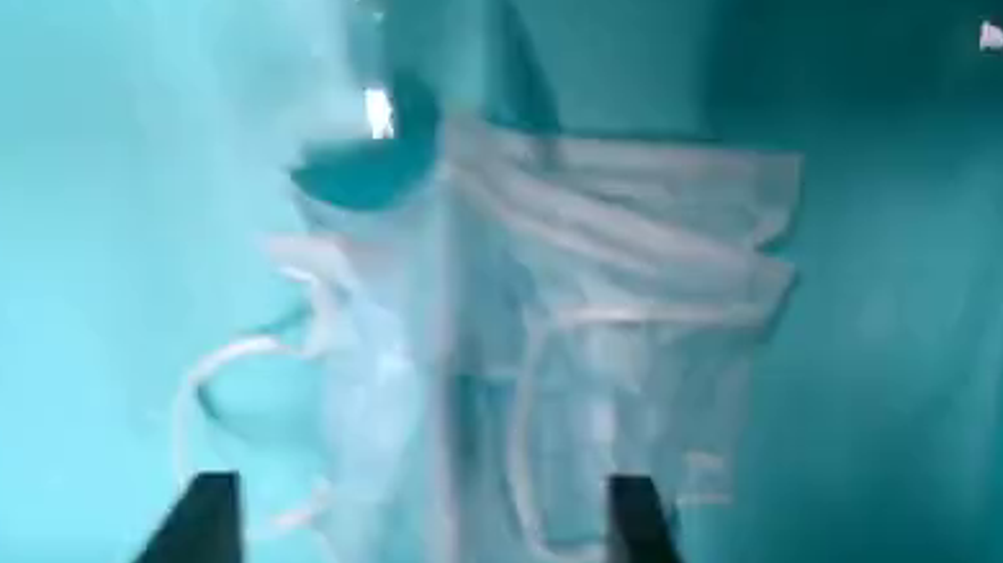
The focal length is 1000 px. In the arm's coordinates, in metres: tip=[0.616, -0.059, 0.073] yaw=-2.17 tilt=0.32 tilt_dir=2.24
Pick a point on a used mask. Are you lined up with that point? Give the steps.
Used mask: pixel (513, 384)
Spot straight below the gripper: (460, 370)
Gap right in the picture ~ 0.009 m
Gap up in the picture ~ -0.008 m
Picture right, in the arm's axes = (cos(yaw), sin(yaw)) = (cos(-2.17), sin(-2.17)) = (-0.564, -0.826)
Picture up, in the arm's axes = (-sin(yaw), cos(yaw)) = (0.826, -0.564)
Move = gap right * picture right + gap up * picture up = 0.009 * (-0.564, -0.826) + (-0.008) * (0.826, -0.564) = (-0.012, -0.003) m
New position = tip + move = (0.616, -0.059) + (-0.012, -0.003) = (0.604, -0.062) m
Distance to move = sqrt((-0.012)**2 + (-0.003)**2) = 0.012 m
Lined up (within 0.02 m)? 0.012 < 0.02, so yes
